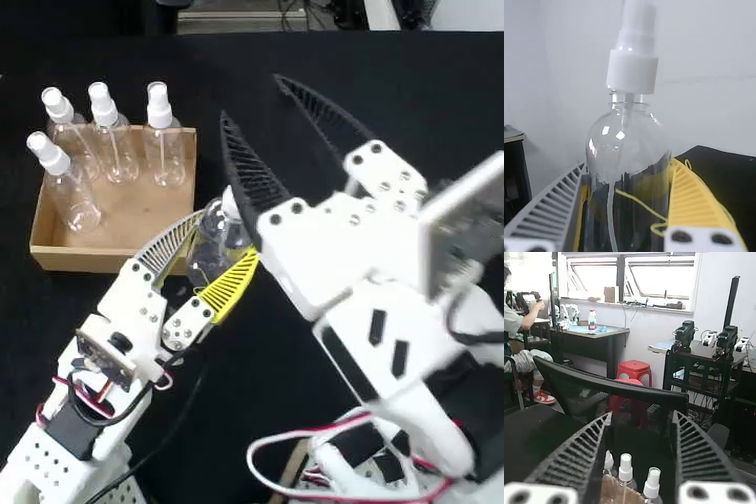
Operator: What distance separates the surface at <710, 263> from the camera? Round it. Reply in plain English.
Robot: About 1.7 metres from the camera.
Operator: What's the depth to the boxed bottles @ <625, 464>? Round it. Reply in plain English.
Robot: Estimated at 0.3 metres.
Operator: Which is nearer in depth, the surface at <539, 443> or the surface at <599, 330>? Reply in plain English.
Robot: That would be the surface at <539, 443>.
